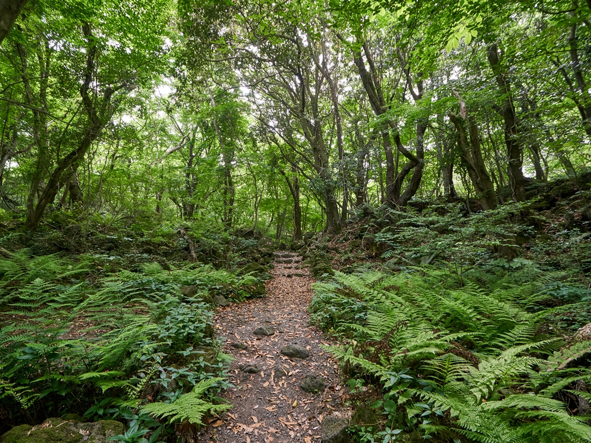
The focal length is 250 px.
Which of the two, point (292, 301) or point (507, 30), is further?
point (507, 30)

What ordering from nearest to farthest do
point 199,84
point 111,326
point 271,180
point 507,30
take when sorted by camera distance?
point 111,326 → point 507,30 → point 199,84 → point 271,180

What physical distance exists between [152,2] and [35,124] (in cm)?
587

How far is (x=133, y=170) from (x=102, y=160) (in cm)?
418

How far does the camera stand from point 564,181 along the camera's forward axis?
416 inches

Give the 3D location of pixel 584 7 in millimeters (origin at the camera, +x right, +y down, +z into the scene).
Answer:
(5198, -3866, 4800)

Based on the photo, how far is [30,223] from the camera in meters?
7.25

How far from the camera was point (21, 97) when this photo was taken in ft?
22.7

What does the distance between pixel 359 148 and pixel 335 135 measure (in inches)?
192

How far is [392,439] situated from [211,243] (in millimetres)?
8087

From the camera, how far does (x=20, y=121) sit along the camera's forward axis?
7.05 m

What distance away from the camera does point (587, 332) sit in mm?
2900

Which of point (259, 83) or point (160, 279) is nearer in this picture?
point (160, 279)

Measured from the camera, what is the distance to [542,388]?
256 centimetres

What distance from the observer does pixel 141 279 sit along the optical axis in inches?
199

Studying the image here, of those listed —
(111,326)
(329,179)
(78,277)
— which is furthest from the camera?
(329,179)

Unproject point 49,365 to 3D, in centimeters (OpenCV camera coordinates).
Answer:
(-217, 126, 210)

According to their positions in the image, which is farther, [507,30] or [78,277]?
[507,30]

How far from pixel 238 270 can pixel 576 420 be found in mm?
7244

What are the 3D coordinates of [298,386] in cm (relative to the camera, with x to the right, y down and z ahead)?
(3, 216, 330)

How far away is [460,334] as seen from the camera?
277 cm

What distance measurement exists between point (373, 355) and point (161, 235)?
27.6 ft

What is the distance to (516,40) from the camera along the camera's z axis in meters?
7.43
